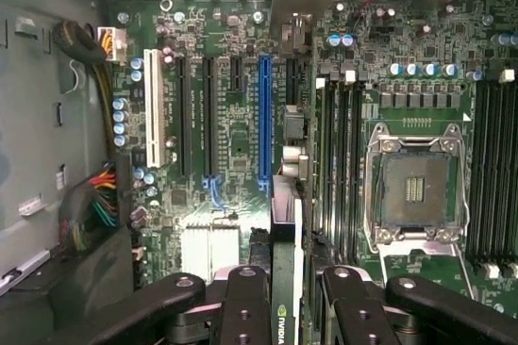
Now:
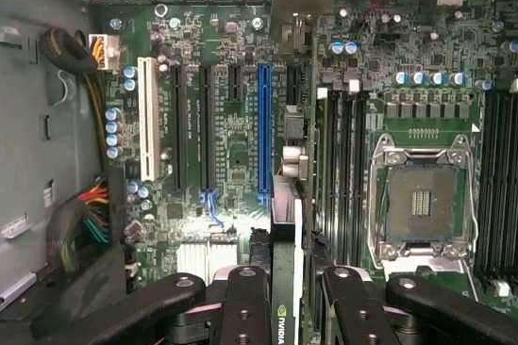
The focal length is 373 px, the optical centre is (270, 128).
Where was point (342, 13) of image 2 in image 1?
[339, 7]
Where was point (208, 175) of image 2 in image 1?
[210, 162]
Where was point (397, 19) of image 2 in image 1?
[391, 13]
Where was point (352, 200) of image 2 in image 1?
[349, 186]
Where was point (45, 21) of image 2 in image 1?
[58, 13]
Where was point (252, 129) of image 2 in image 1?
[253, 118]
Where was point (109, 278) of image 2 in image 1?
[117, 259]
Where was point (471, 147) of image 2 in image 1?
[462, 135]
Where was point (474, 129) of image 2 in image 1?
[465, 118]
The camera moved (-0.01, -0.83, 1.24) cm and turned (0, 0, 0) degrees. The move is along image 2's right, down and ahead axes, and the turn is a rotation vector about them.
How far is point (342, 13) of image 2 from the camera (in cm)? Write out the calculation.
Match in image 1: (339, 7)
Lens distortion: small
Without the rotation = (339, 7) rotated by (0, 0, 0) degrees = (339, 7)
Disparity in y = 7 - 13 = -6 px, too small to triangulate
Depth ≈ 24.9 cm
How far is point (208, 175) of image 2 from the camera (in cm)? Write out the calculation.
Match in image 1: (210, 162)
Lens distortion: small
Without the rotation = (210, 162) rotated by (0, 0, 0) degrees = (210, 162)
Disparity in y = 162 - 175 = -13 px
Pixels from centre = 162 - 128 = 34 px
Depth = (focal length × move down - pixels from centre × move ahead) / disparity = (373 × (-0.83) - 34 × 1.24) / (-13) = (-309.59 - 42.16) / (-13) = -351.75 / (-13) = 27.1 cm
